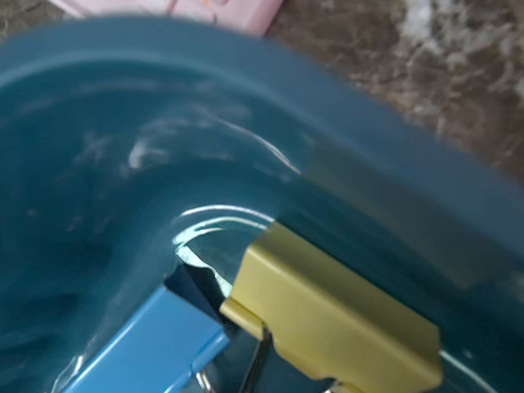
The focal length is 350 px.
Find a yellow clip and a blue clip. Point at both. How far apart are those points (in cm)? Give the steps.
Yellow clip: at (346, 333), depth ≈ 8.5 cm
Blue clip: at (173, 337), depth ≈ 9.5 cm
Gap across the image ≈ 4.4 cm
Depth gap = 9.5 − 8.5 = 1.0 cm
Distance = √(gap across the image² + depth gap²) = √(4.4² + 1.0²) = 4.5 cm
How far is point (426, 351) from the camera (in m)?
0.083
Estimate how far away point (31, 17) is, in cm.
12.3
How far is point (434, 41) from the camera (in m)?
0.097
